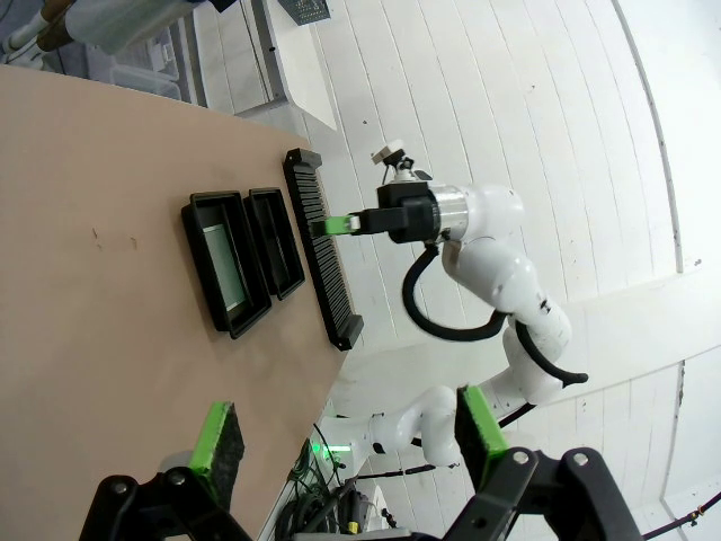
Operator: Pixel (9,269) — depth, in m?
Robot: approx. 0.225 m
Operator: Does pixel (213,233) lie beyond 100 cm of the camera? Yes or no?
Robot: no
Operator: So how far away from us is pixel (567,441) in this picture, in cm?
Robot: approx. 216.6 cm
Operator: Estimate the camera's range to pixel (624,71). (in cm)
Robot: approx. 169.8 cm
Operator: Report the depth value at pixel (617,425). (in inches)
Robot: approx. 82.0 in
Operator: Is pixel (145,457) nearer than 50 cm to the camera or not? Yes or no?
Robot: yes
